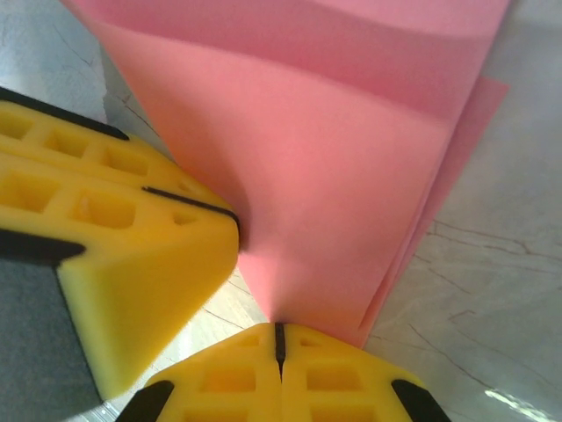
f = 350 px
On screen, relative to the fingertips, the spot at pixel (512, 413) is lower.
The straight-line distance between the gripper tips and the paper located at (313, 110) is 62 mm.
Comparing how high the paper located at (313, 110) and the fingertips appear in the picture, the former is higher.
